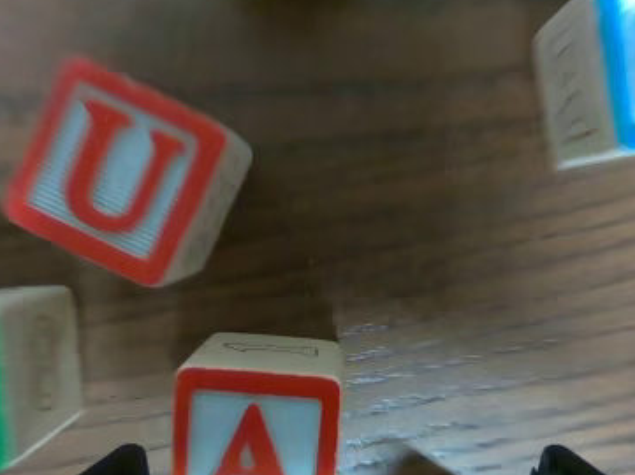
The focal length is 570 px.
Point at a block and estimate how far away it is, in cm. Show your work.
Pixel: (127, 182)
Edge pixels: (91, 259), (165, 98)
Size in the image = √((165 - 91)² + (259 - 98)²) = 177 px
Physical size ≈ 3.0 cm
Depth = focal length × physical size / size in the image = 570 × 3.0 / 177 = 9.7 cm
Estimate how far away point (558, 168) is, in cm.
12.7
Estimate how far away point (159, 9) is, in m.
0.124
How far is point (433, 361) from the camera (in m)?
0.131
